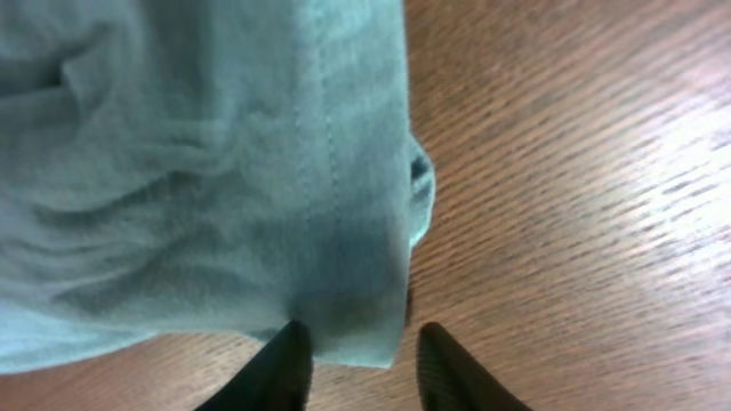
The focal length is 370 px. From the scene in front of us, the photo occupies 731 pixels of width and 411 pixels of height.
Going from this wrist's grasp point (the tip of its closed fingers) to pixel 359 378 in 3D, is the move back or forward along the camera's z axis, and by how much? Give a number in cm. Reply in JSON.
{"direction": "forward", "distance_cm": 2.5}

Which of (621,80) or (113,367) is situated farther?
(113,367)

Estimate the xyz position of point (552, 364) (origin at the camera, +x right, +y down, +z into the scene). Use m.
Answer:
(0.054, 0.046, 0.105)

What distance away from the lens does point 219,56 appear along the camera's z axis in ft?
0.250

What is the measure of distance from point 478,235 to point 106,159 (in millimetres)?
87

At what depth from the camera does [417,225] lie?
0.289 ft

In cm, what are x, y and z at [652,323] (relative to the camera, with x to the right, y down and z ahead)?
(7.5, 3.1, 9.4)

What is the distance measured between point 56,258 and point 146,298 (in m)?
0.023

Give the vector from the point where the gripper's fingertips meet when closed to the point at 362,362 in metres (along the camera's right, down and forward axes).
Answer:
(0.000, 0.010, 0.009)

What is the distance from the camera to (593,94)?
0.247 ft

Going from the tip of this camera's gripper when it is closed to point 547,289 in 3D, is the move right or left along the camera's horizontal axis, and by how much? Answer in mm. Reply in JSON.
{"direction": "right", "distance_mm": 48}

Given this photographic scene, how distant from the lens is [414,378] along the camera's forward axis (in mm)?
115

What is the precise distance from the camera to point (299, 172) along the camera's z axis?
0.080 m

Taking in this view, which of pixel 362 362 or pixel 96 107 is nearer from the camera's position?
pixel 96 107

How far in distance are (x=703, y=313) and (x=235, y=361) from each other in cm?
13.5

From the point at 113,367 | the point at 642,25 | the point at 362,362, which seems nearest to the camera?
the point at 642,25

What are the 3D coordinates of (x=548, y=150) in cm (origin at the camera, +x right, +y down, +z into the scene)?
(4.1, -1.2, 8.1)

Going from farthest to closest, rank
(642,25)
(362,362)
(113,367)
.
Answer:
(113,367)
(362,362)
(642,25)

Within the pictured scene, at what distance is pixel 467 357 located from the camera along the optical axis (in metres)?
0.072

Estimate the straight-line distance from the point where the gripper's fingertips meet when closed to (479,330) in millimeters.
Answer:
34

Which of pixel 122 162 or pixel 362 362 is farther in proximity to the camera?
pixel 362 362

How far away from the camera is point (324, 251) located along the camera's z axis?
0.087 m

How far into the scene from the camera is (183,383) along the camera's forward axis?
0.449 ft

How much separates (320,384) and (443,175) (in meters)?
0.083

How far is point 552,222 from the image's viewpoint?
0.289 ft

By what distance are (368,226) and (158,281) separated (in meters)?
0.053
